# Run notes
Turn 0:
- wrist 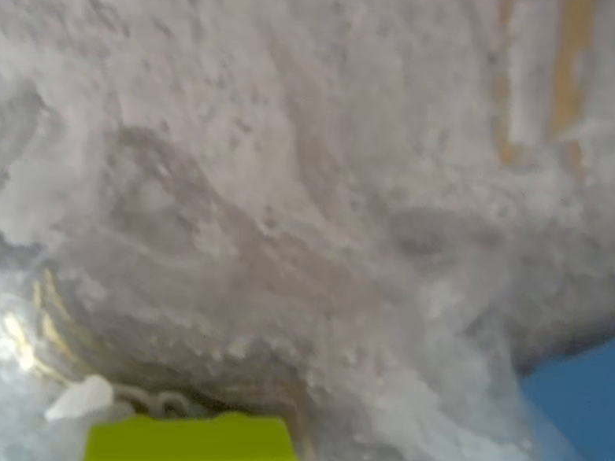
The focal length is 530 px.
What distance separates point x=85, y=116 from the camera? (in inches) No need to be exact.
3 inches
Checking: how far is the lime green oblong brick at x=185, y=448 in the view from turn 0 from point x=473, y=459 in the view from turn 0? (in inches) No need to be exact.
2 inches
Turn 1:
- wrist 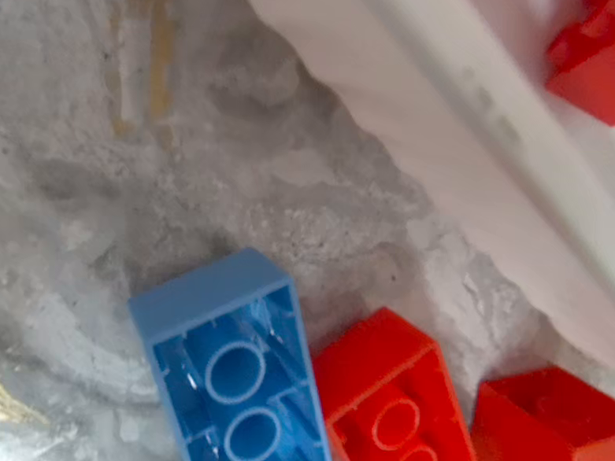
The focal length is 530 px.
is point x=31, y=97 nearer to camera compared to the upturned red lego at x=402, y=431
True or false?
true
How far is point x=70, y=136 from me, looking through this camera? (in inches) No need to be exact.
4 inches
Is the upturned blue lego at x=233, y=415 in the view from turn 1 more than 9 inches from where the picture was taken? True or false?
false
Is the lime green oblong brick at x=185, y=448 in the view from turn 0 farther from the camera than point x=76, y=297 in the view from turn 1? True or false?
false
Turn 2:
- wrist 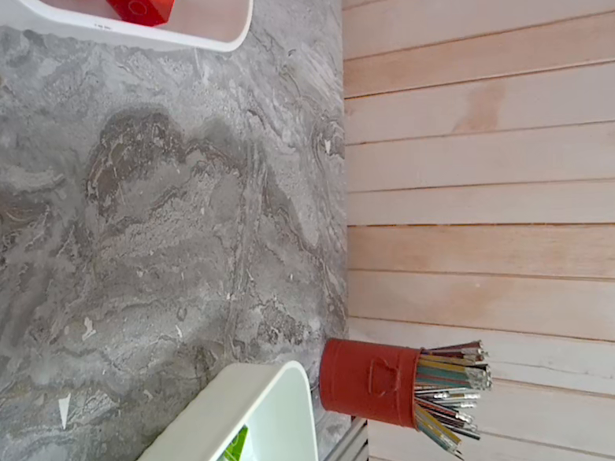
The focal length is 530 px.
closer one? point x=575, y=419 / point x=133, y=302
point x=133, y=302
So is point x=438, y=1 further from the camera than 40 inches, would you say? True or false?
false
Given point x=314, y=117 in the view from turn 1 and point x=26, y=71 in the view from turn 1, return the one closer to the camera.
point x=26, y=71 in the view from turn 1
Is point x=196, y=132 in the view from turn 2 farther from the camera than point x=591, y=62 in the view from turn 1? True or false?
true
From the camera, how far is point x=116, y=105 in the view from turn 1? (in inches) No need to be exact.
4 inches
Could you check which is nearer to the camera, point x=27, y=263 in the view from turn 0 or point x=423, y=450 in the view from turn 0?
point x=27, y=263 in the view from turn 0
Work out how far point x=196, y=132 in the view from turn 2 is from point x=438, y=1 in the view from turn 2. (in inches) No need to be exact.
20 inches
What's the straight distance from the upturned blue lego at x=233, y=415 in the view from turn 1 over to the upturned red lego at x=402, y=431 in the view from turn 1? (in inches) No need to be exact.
2 inches
